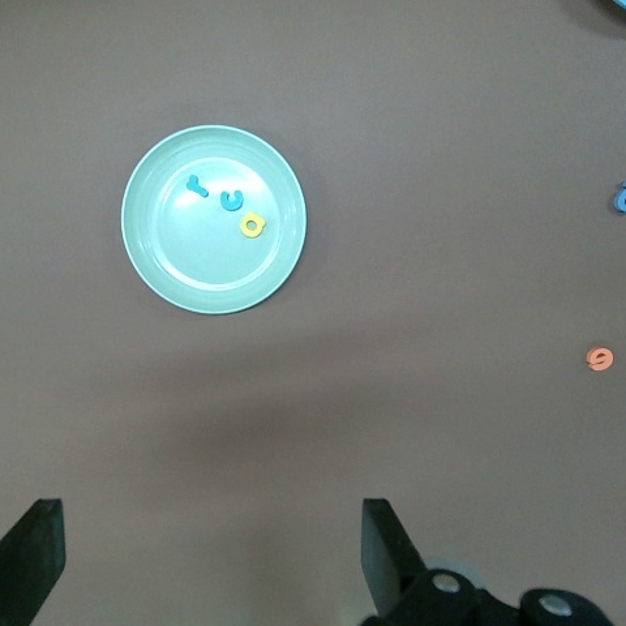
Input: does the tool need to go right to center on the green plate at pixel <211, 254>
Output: no
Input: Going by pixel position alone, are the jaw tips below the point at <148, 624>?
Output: no
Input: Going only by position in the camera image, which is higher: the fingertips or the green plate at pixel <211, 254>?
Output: the green plate at pixel <211, 254>
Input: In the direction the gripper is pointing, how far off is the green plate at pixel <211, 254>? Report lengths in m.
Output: 0.406 metres
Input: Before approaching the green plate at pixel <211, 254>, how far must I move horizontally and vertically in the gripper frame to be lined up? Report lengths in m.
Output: 0.029 metres left / 0.098 metres up
